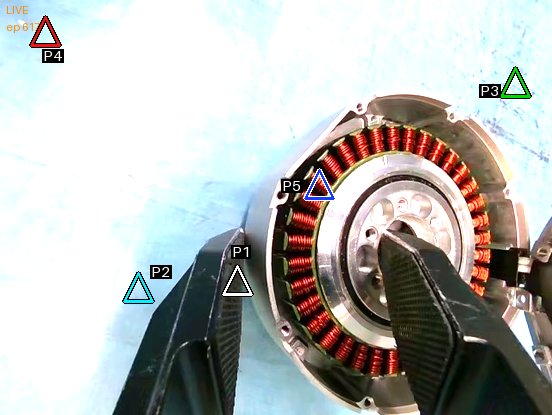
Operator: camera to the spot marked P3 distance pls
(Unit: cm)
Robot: 18.0 cm or so.
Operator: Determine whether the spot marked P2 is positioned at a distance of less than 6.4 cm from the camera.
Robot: no
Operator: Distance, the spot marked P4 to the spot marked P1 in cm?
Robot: It comes to 8.9 cm.
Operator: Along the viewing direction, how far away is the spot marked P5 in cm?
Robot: 9.9 cm, roughly.
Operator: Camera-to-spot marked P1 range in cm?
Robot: About 9.1 cm.
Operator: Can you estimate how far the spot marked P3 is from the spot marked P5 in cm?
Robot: It's about 15.4 cm.
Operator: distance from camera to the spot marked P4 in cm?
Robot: That's 9.6 cm.
